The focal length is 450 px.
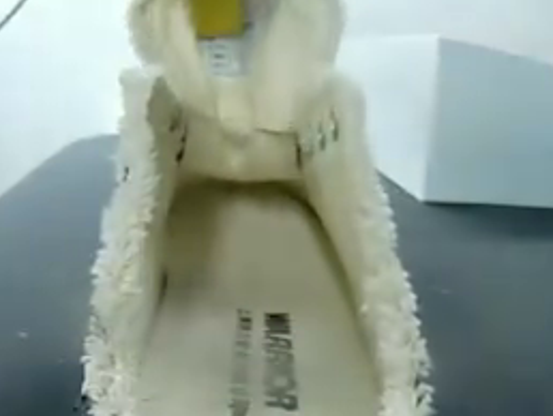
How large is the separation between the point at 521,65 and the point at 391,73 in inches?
5.13

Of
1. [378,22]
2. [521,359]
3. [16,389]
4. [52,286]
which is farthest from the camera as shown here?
[378,22]

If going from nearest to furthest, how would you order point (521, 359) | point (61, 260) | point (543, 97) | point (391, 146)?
point (521, 359)
point (61, 260)
point (543, 97)
point (391, 146)

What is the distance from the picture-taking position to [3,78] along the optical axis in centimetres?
133.4

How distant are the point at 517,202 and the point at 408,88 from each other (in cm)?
14.9

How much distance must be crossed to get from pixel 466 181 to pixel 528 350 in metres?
0.228

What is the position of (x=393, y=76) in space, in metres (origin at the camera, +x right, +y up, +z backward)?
(0.112, 0.132, -0.422)

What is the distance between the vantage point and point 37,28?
130.6 centimetres

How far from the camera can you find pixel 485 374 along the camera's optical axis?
0.160m

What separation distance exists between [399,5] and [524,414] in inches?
62.80

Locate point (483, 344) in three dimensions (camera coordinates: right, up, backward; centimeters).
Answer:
(9.2, -5.7, -18.0)

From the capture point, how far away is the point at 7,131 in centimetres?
139.5

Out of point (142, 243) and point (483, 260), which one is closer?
point (142, 243)

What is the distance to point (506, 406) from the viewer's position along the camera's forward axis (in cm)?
14.1

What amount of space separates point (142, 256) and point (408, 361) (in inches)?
2.49

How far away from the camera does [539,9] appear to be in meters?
1.478

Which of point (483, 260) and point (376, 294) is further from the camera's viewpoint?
point (483, 260)

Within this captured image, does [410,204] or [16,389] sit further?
[410,204]

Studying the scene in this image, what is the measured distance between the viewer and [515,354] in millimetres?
172

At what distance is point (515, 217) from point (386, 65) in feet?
0.641

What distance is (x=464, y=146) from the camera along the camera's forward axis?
0.368 metres

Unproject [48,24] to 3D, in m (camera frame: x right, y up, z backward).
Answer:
(-0.752, 0.652, -1.310)

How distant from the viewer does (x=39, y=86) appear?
1.370 meters
